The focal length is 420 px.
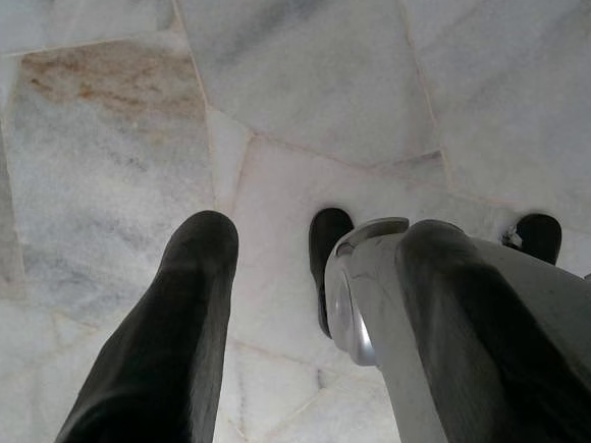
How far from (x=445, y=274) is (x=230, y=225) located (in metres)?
0.052

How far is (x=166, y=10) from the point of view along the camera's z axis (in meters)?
0.604

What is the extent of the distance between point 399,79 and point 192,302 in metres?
0.610

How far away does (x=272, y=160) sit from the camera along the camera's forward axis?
61.8 centimetres

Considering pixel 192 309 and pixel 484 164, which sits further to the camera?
pixel 484 164

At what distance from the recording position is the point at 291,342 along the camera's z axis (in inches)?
25.04

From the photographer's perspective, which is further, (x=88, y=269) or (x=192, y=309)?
(x=88, y=269)

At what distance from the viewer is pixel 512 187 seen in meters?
0.622

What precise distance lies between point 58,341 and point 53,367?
0.142 ft

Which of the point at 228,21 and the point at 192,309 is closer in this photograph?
the point at 192,309

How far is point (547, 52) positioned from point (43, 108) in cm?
75.1

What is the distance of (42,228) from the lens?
0.630 m

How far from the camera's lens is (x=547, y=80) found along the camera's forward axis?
2.007 ft

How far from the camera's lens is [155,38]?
1.991ft

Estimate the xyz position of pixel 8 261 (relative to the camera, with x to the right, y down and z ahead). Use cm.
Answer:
(-44.7, 6.2, 63.6)

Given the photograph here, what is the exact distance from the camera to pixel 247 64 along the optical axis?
0.608 m

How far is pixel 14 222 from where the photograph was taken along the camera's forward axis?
63.1cm

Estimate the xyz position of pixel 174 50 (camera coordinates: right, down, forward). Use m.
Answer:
(-0.178, -0.251, 0.608)

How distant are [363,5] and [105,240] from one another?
519 mm

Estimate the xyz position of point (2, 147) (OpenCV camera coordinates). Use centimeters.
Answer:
(-44.7, -11.4, 62.3)

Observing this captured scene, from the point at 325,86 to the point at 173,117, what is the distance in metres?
0.229
